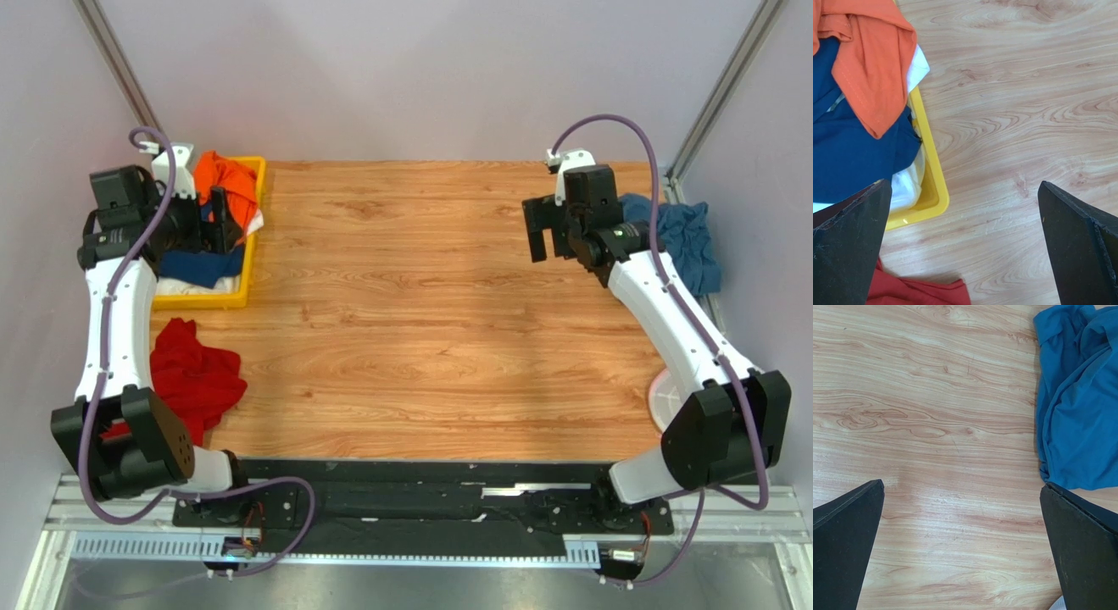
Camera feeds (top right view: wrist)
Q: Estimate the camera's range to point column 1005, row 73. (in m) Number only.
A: 0.413
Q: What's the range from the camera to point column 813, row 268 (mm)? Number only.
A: 74
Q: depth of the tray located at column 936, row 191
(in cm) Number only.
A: 32.6
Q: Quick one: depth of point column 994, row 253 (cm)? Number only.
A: 37.8
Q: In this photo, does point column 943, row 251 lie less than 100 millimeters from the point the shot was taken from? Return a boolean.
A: false
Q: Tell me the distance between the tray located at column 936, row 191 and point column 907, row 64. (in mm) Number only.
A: 149
